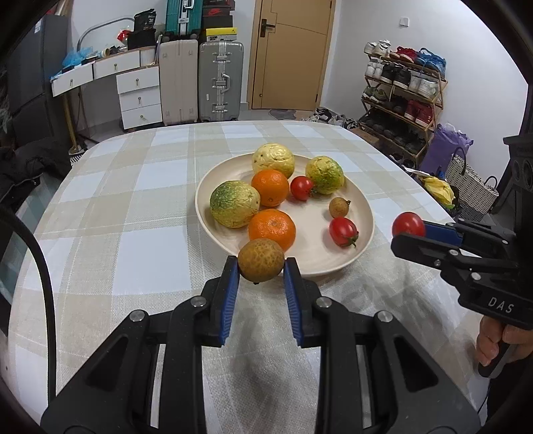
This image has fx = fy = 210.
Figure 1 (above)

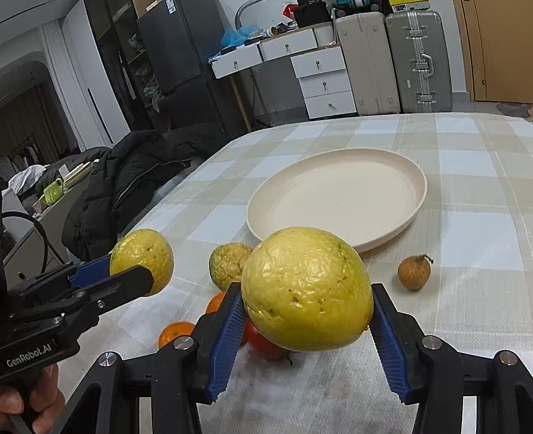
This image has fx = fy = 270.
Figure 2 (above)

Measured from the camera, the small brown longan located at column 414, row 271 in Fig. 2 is 166 millimetres away.
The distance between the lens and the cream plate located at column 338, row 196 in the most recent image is 306 millimetres.
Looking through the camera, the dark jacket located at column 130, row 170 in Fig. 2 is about 752 millimetres away.
